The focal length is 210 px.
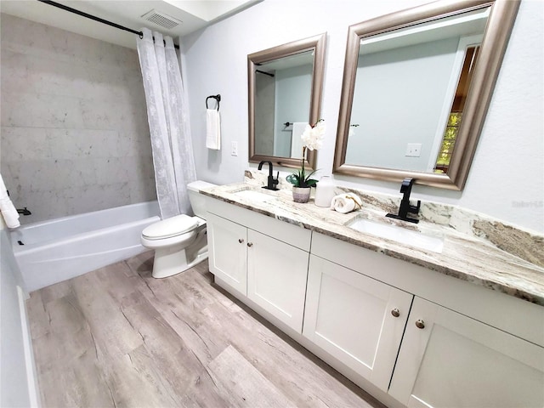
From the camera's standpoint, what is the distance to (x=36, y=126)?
2.01m

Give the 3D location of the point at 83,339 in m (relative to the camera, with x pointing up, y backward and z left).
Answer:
(-0.84, -1.30, 1.17)

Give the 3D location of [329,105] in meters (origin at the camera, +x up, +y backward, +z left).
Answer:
(0.62, -1.33, -0.36)

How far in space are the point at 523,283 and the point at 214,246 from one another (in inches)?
62.0

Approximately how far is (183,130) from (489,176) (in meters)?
2.41

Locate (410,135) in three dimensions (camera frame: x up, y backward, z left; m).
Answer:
(0.37, -1.12, -0.74)

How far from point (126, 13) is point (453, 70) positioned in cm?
228

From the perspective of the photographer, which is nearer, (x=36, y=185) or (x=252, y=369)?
(x=252, y=369)

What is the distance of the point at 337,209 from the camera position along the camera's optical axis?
1212 mm

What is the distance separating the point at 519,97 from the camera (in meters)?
0.83

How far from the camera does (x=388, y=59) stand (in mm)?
1125

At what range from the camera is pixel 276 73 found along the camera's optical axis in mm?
1551

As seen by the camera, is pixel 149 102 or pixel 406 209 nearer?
pixel 406 209

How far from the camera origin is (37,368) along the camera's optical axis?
1132 millimetres

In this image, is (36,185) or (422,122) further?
(36,185)

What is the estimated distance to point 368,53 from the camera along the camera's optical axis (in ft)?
3.79

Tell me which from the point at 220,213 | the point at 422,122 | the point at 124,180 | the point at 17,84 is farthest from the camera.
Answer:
the point at 124,180

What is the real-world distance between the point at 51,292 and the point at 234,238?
5.12 ft

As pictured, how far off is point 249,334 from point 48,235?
7.65ft

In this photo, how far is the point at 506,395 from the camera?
27.7 inches

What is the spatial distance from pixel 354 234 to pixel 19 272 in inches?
92.5

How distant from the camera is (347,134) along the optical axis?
1285mm

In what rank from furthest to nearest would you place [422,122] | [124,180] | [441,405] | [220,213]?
1. [124,180]
2. [220,213]
3. [422,122]
4. [441,405]
